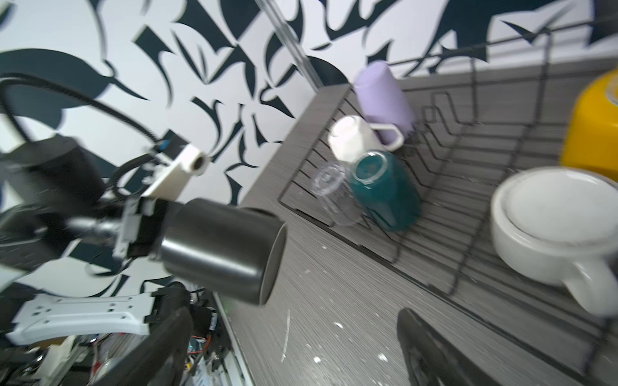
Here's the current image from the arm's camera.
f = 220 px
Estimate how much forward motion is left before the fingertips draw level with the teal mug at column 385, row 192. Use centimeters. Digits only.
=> 18.8
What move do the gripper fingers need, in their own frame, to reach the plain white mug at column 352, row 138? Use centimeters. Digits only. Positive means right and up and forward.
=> (8.7, 0.7, 28.9)
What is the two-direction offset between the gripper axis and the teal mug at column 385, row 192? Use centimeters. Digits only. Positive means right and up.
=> (11.0, -3.3)
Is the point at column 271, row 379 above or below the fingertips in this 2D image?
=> below
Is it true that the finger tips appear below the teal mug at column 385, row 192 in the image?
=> yes
